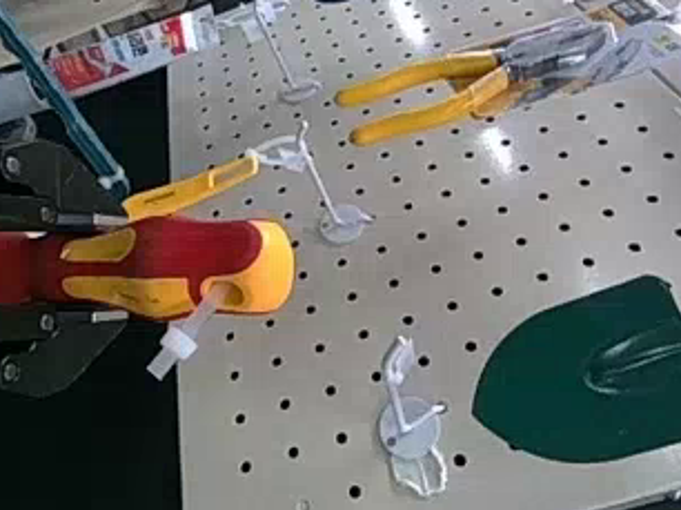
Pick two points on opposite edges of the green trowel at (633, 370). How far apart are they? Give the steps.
Actual span: about 6.2 cm
Edge pixels: (610, 288), (655, 449)
Span in the image = sqrt((655 - 610)^2 + (449 - 288)^2) = 167 px
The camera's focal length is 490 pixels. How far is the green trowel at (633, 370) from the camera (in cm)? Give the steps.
Depth = focal length * actual span / span in the image = 490 * 6.2 / 167 = 18.2 cm
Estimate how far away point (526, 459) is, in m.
0.246
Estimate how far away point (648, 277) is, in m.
0.197
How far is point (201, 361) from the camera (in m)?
0.324
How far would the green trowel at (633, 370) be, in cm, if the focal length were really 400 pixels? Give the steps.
Depth = focal length * actual span / span in the image = 400 * 6.2 / 167 = 14.9 cm
